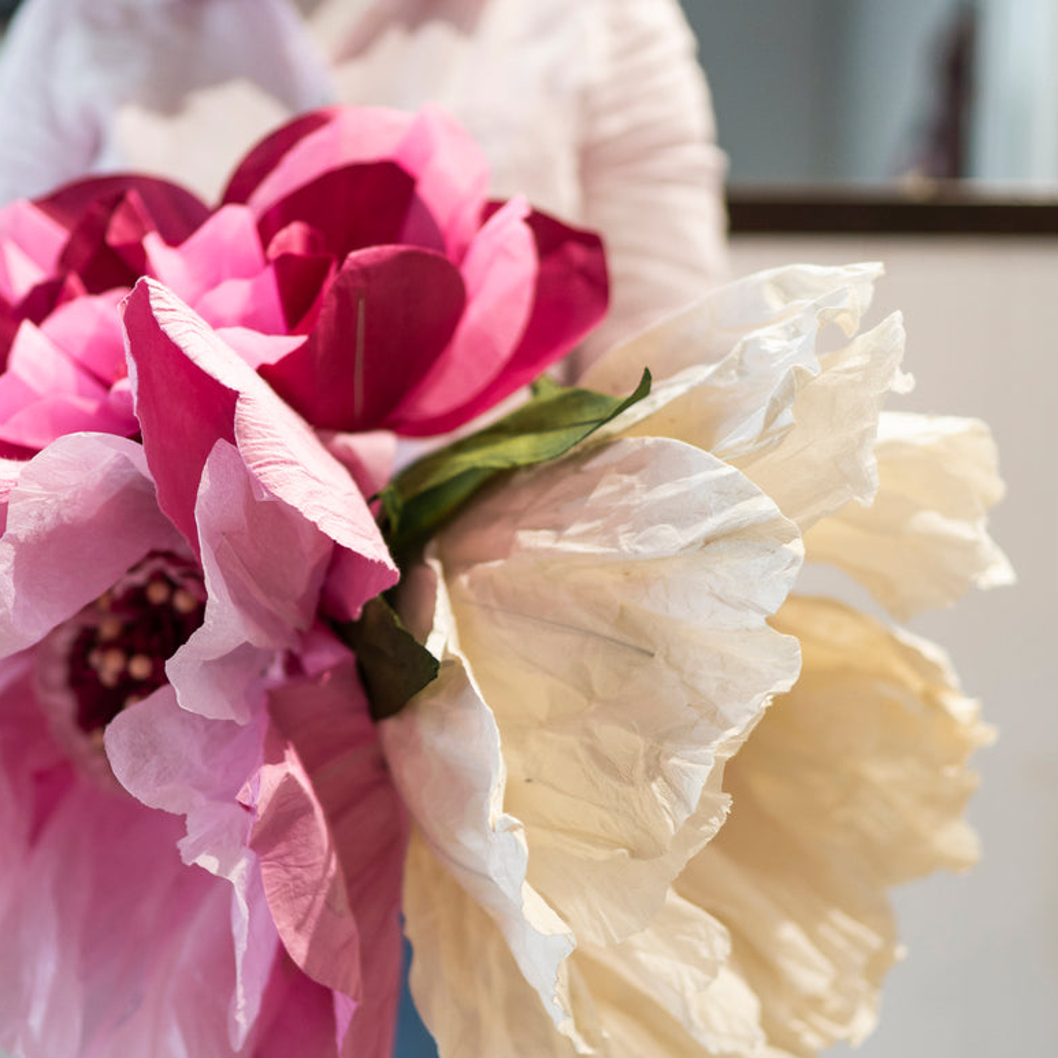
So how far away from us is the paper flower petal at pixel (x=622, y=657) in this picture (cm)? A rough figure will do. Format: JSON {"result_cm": 68}
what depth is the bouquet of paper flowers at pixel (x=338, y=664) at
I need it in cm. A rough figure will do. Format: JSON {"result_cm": 74}
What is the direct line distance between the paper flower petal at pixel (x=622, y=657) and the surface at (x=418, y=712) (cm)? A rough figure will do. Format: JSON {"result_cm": 11}
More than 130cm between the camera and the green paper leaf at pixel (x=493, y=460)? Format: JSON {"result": false}
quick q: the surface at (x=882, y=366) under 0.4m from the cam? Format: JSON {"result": false}
